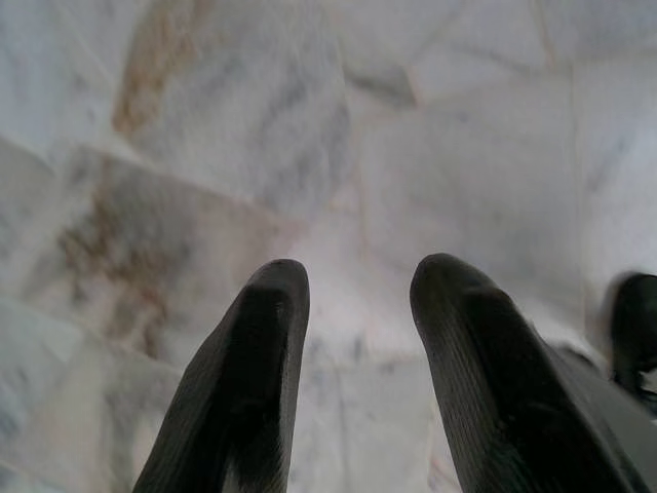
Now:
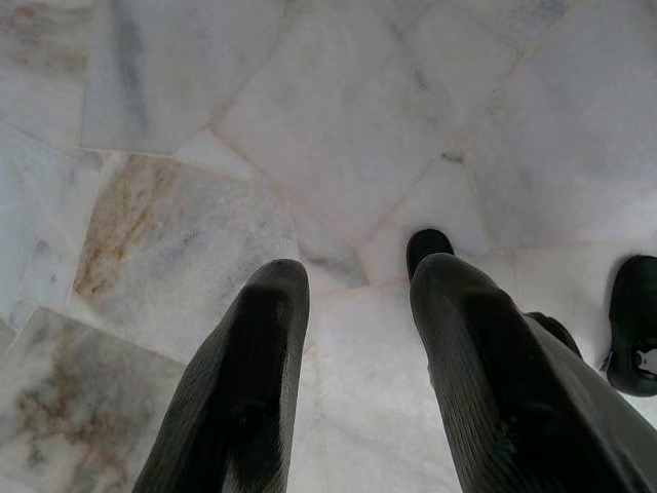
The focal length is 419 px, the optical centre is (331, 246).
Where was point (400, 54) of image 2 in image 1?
out of view
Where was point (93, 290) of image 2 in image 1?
[132, 124]
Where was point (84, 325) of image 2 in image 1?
[123, 161]
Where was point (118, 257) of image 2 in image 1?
[157, 89]
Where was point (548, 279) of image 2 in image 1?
[606, 94]
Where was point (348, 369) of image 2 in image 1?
[392, 195]
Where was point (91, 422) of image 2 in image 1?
[132, 260]
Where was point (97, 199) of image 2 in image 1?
[134, 29]
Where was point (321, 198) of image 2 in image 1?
[369, 16]
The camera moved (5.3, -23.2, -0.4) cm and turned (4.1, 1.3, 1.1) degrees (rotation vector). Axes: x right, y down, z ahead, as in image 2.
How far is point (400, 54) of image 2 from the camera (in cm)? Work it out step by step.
In image 1: out of view, so can't triangulate
Depth ~ 64.2 cm
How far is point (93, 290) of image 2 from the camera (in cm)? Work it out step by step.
In image 1: (132, 124)
Lens distortion: small
With the camera's turn undone = (132, 124) rotated by (-4.1, -1.3, -1.1) degrees = (122, 159)
Parallax in y = 159 - 290 = -131 px
Pixels from centre = 159 - 246 = -87 px
Depth = (focal length * move down - pixels from centre * move ahead) / parallax = (419 * (-23.2) - (-87) * (-0.4)) / (-131) = (-9720.8 - 34.8) / (-131) = -9755.6 / (-131) = 74.5 cm
